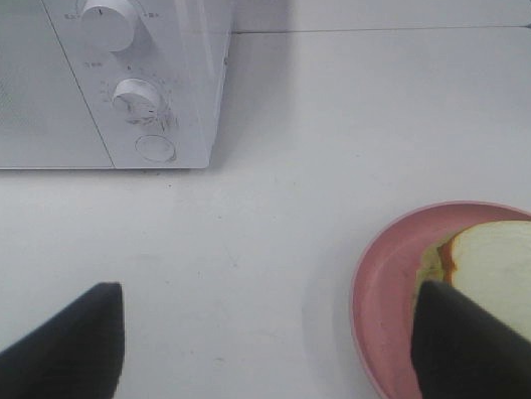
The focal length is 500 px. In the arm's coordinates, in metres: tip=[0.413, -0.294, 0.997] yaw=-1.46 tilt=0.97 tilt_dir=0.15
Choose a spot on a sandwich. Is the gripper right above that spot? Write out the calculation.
Sandwich: at (522, 268)
Going straight down, the gripper lands: below the image
Gap right in the image ~ 0.176 m
Gap up in the image ~ 0.115 m
Image right, in the arm's axes = (cos(yaw), sin(yaw)) = (cos(-1.46), sin(-1.46)) = (0.111, -0.994)
Image up, in the arm's axes = (-sin(yaw), cos(yaw)) = (0.994, 0.111)
Move = gap right * image right + gap up * image up = 0.176 * (0.111, -0.994) + 0.115 * (0.994, 0.111) = (0.134, -0.162) m
Goal = tip + move = (0.413, -0.294) + (0.134, -0.162) = (0.547, -0.456) m
Distance to move = sqrt(0.134**2 + (-0.162)**2) = 0.210 m
Lined up (within 0.02 m)? 0.210 >= 0.02, so no
